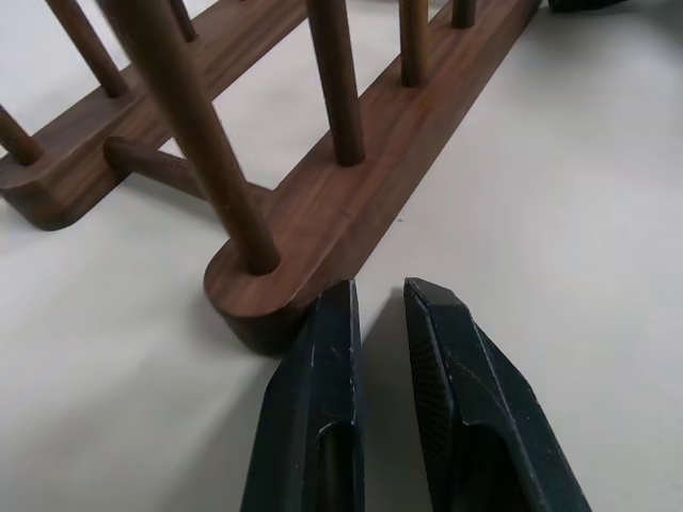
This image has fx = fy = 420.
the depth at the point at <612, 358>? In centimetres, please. 8.7 cm
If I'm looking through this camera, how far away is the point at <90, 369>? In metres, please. 0.100 m
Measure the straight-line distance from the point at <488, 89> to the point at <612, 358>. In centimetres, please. 9.9 cm
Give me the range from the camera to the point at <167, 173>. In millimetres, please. 128 mm
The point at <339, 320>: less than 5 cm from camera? No
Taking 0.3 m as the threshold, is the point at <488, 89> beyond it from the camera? No
